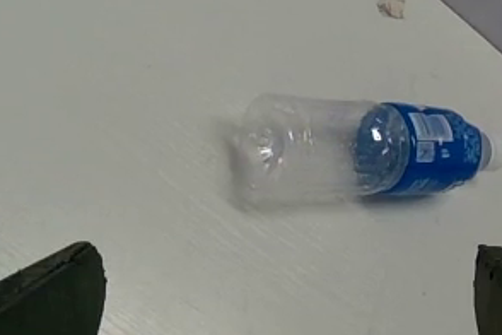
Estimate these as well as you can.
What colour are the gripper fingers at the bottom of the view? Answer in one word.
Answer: Black
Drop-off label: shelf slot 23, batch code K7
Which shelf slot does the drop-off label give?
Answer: The label gives shelf slot 23.
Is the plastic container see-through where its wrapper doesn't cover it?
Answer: Yes, it's clear there.
From this vantage point, how far off is the blue-label bottle near (x=366, y=151)?
Answer: Maybe 465 mm.
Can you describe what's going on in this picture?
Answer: A clear plastic bottle with a blue label lies on its side on a pale, scuffed surface. Two dark gripper fingers poke in from the lower corners, and a small light brown scrap sits near the top edge.
how long is the blue-label bottle near (x=366, y=151) actually, not in the image
Answer: around 183 mm
